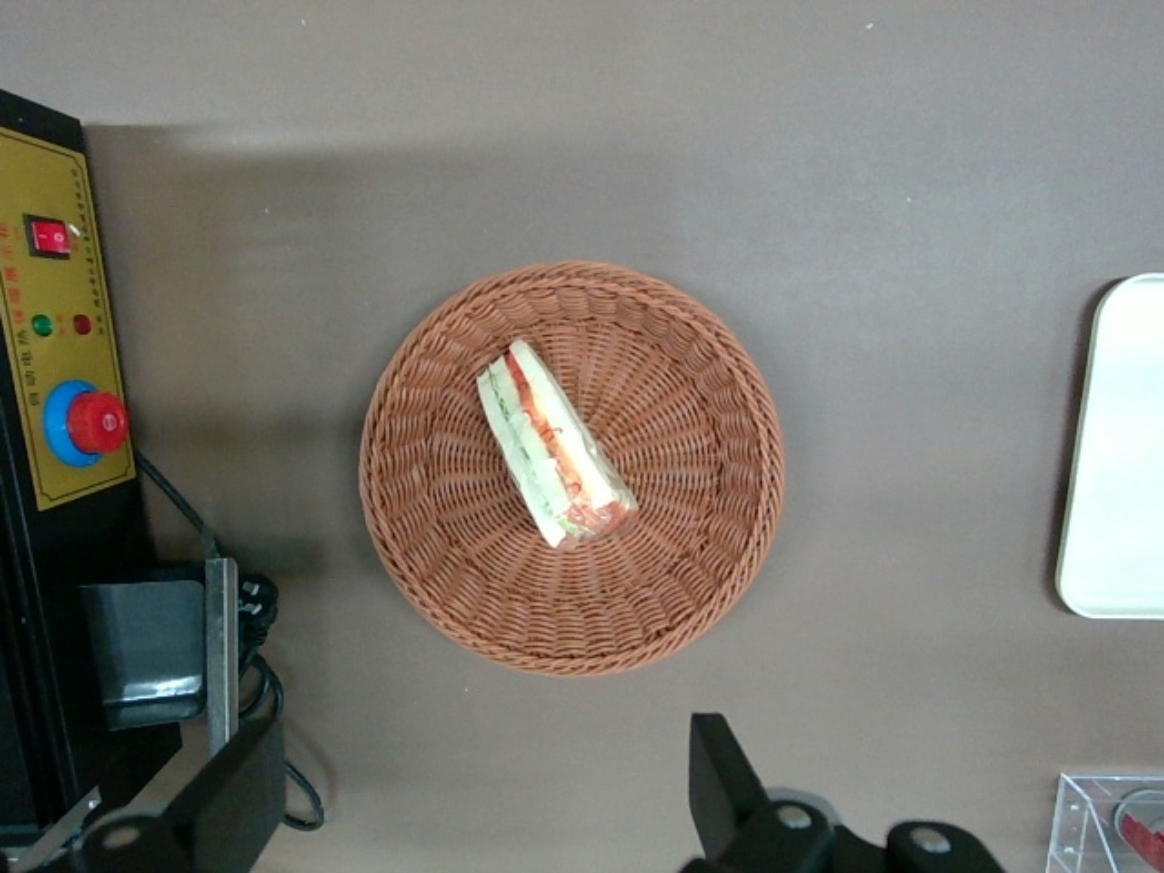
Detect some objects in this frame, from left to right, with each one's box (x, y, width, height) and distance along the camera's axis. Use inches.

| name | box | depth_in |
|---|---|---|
| black yellow control box | [0, 91, 180, 755] | 17.5 |
| brown wicker basket | [360, 262, 424, 413] | 20.2 |
| wrapped sandwich | [477, 340, 161, 209] | 17.7 |
| clear plastic box | [1046, 773, 118, 100] | 22.9 |
| white rectangular tray | [1057, 275, 107, 343] | 21.4 |

